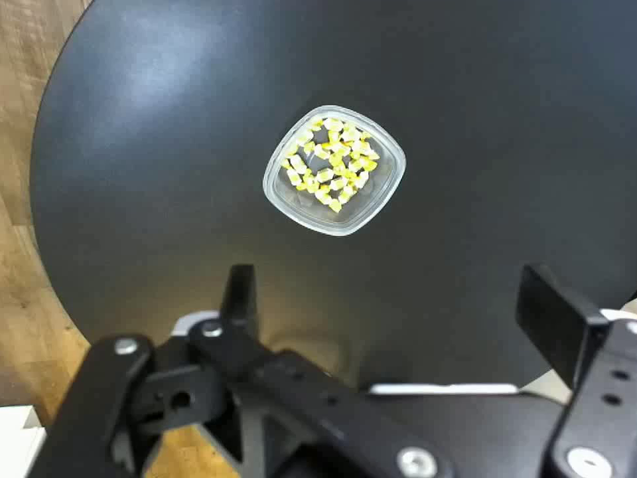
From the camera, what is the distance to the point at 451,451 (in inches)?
3.24

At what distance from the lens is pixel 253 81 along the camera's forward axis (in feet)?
2.097

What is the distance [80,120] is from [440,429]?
0.667 m

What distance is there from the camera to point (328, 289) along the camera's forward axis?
0.845 m

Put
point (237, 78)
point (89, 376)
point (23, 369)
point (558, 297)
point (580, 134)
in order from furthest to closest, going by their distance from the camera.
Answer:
point (23, 369) → point (580, 134) → point (237, 78) → point (558, 297) → point (89, 376)

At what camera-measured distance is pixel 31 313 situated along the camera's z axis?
5.805ft

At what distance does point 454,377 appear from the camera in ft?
3.329

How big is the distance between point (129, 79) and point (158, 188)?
15.4 centimetres

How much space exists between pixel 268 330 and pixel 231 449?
0.781 m

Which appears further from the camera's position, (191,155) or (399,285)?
(399,285)

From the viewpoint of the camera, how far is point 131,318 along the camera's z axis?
0.818 metres

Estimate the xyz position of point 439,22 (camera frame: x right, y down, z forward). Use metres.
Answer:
(0.155, -0.279, 0.635)

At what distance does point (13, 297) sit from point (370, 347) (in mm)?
1438

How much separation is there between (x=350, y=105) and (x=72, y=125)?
37.4cm

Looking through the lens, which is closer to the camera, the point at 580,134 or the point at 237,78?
the point at 237,78

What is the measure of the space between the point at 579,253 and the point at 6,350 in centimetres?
197.7

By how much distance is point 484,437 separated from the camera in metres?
0.086

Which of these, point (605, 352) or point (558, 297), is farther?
point (558, 297)

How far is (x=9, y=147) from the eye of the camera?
1428mm

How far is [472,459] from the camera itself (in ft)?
0.267

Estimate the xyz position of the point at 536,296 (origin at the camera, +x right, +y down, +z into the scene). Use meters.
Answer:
(0.067, 0.018, 0.152)

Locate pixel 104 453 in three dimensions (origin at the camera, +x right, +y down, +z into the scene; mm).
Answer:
(-35, 35, 78)

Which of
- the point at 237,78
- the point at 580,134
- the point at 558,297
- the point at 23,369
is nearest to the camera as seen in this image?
the point at 558,297
